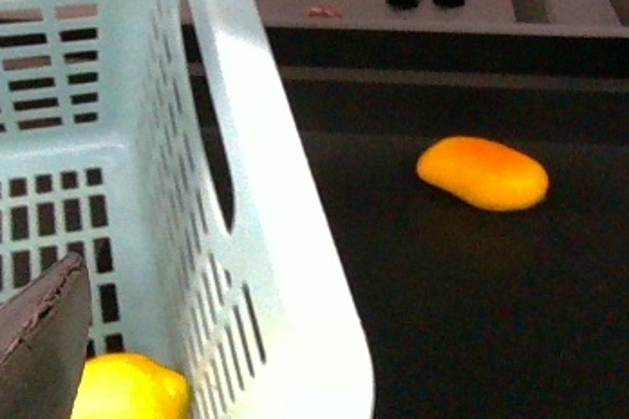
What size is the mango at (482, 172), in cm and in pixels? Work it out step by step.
Actual span ≈ 12.1 cm
Edge pixels: (426, 148), (545, 199)
Span in pixels = √((545 − 426)² + (199 − 148)²) = 129 px
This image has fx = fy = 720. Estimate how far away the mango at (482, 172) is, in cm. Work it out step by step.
Distance = focal length × actual span / span in pixels = 720 × 12.1 / 129 = 67.5 cm
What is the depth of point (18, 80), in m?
0.389
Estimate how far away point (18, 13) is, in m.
0.367
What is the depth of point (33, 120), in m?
0.413
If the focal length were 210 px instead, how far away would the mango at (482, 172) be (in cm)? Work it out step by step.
Distance = focal length × actual span / span in pixels = 210 × 12.1 / 129 = 19.7 cm
